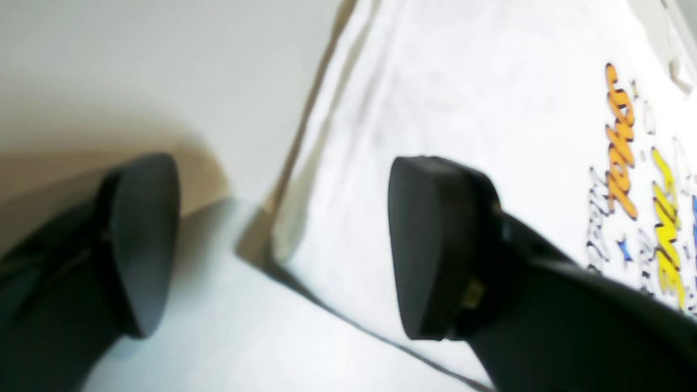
extra camera distance the surface at (x=387, y=357) compared to the surface at (x=236, y=265): 35mm
extra camera distance the surface at (x=342, y=29) compared to the surface at (x=238, y=103): 40mm
extra camera distance the surface at (x=580, y=143) compared to the surface at (x=73, y=132): 216mm
depth of the surface at (x=380, y=220): 179mm
spatial distance the surface at (x=236, y=265) to the surface at (x=238, y=103): 56mm
